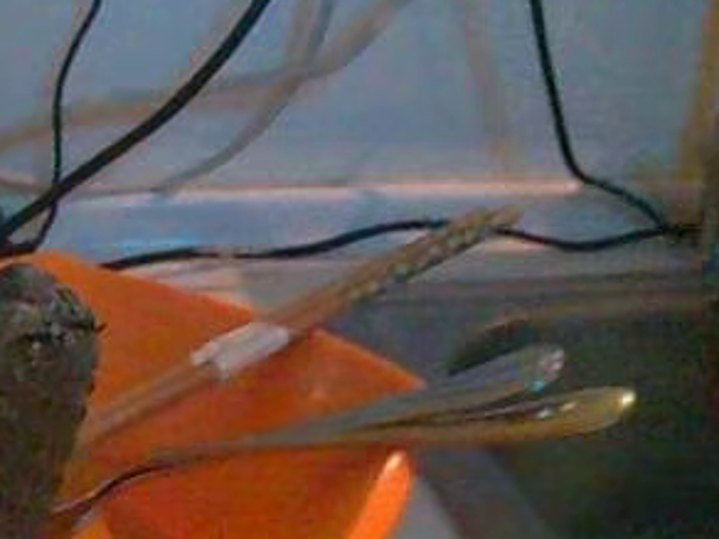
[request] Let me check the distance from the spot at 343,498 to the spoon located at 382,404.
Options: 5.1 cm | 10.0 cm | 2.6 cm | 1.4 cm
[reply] 2.6 cm
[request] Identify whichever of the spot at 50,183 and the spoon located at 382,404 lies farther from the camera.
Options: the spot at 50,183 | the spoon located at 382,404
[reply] the spot at 50,183
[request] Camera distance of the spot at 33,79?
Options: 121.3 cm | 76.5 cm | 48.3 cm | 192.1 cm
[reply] 48.3 cm
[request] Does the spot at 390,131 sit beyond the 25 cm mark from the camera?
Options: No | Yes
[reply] Yes
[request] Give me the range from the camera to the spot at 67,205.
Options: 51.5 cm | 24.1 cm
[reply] 51.5 cm
